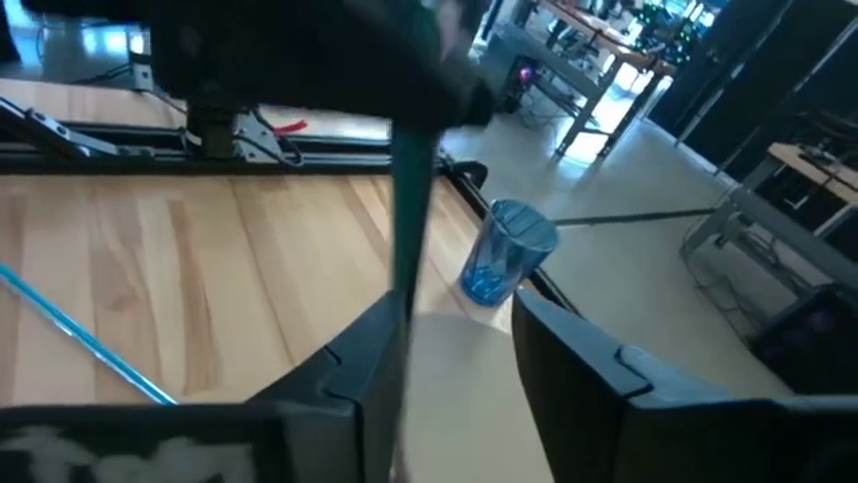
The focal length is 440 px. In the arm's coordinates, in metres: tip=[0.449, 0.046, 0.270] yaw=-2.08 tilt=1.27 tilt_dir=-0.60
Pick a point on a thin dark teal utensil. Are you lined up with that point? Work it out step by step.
Thin dark teal utensil: at (406, 201)
Spot straight below the gripper: below the picture
Error right in the picture ~ -0.022 m
Error up in the picture ~ 0.014 m
Picture right, in the arm's axes = (cos(yaw), sin(yaw)) = (cos(-2.08), sin(-2.08)) = (-0.487, -0.873)
Picture up, in the arm's axes = (-sin(yaw), cos(yaw)) = (0.873, -0.487)
Move = error right * picture right + error up * picture up = -0.022 * (-0.487, -0.873) + 0.014 * (0.873, -0.487) = (0.023, 0.012) m
Goal = tip + move = (0.449, 0.046) + (0.023, 0.012) = (0.472, 0.058) m
Distance to move = sqrt(0.023**2 + 0.012**2) = 0.026 m
Lined up (within 0.02 m)? 0.026 >= 0.02, so no
